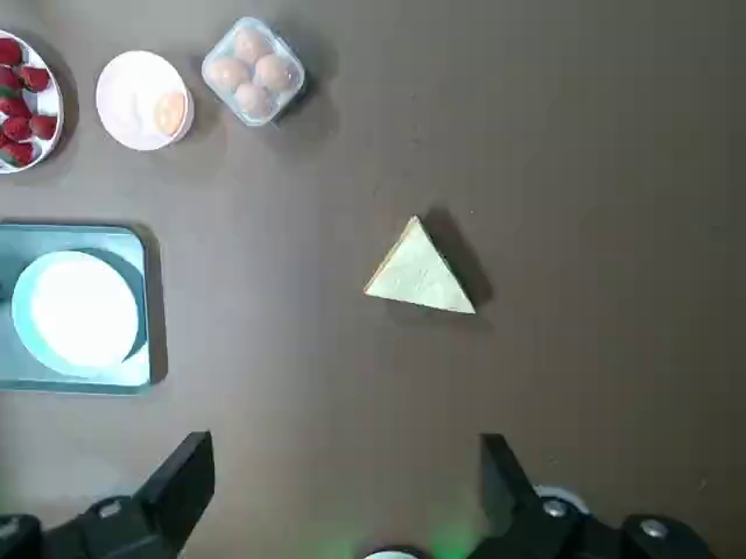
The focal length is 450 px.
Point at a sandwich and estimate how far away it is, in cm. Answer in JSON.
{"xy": [416, 273], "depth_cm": 58.1}
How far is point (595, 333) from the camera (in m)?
0.627
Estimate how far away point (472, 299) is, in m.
0.631
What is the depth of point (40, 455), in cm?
70.8
